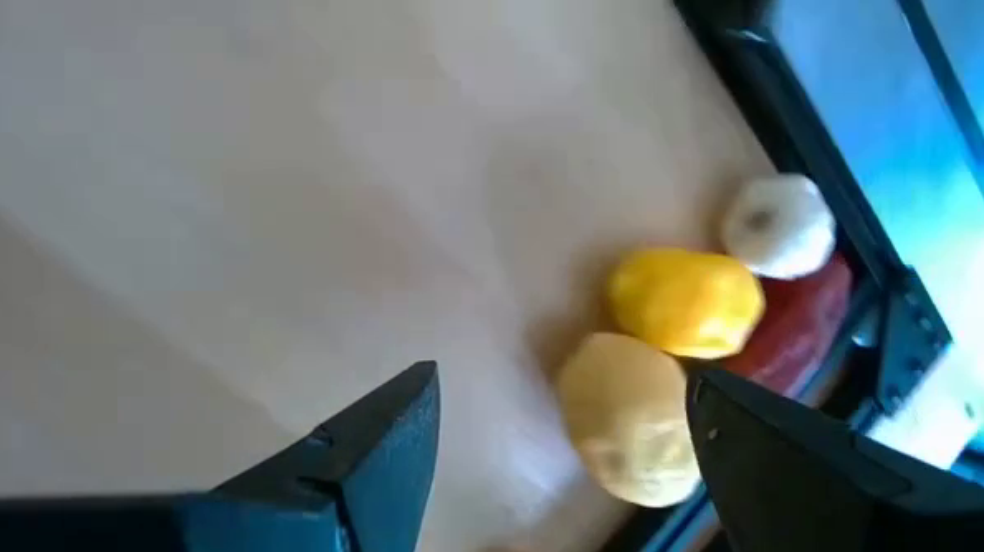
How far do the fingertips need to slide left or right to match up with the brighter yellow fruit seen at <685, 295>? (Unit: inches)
Right 2.3 inches
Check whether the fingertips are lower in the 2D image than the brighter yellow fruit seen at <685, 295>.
Yep
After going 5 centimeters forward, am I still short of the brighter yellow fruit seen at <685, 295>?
Yep
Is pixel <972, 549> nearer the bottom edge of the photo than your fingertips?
Yep
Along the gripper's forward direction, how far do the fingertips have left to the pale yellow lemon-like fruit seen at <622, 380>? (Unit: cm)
Roughly 8.7 centimeters
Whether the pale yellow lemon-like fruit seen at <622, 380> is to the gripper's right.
Yep
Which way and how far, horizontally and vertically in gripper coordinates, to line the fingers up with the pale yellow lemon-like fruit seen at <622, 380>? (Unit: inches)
Right 1.3 inches and down 1.9 inches
